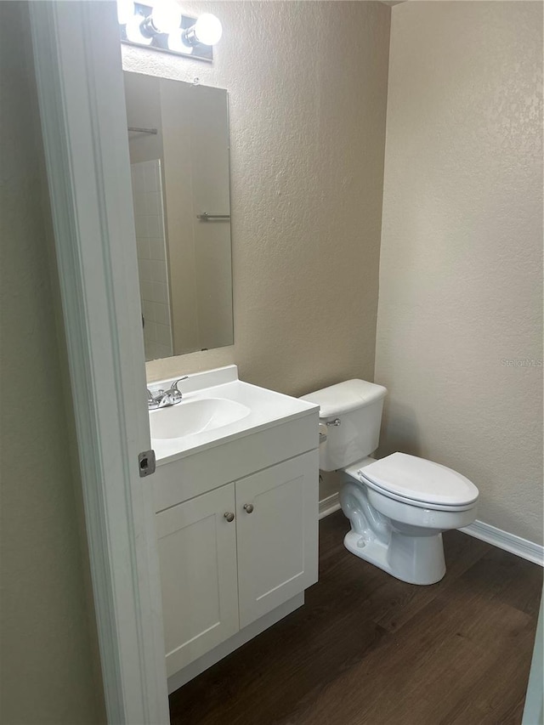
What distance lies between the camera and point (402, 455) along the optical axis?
239 cm

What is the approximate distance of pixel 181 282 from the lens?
6.31 ft

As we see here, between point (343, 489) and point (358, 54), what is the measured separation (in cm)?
191

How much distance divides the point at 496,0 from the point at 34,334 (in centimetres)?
211

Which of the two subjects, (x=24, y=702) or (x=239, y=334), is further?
(x=239, y=334)

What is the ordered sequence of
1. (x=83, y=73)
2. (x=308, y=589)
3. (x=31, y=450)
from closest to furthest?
(x=83, y=73), (x=31, y=450), (x=308, y=589)

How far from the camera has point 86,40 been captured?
35.2 inches

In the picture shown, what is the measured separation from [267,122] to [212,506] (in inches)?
55.8

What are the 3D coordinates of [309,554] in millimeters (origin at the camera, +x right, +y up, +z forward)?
(137, -696, 1958)

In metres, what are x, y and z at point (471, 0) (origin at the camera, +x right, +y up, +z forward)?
(0.78, 1.42, 2.12)

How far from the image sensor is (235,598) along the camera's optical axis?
1.72 m

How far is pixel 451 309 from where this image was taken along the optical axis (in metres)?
2.43

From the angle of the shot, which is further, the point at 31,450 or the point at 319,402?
the point at 319,402

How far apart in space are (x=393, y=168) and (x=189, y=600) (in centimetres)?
204

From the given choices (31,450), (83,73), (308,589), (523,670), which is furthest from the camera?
(308,589)

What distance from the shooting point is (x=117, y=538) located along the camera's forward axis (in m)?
1.09

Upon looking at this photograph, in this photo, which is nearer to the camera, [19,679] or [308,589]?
[19,679]

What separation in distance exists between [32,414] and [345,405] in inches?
55.6

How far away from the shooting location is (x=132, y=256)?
101 cm

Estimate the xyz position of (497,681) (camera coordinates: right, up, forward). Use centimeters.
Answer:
(72, -101, 172)

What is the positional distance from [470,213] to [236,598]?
1.77m

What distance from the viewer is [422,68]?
2.33 meters

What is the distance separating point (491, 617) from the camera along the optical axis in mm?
2004
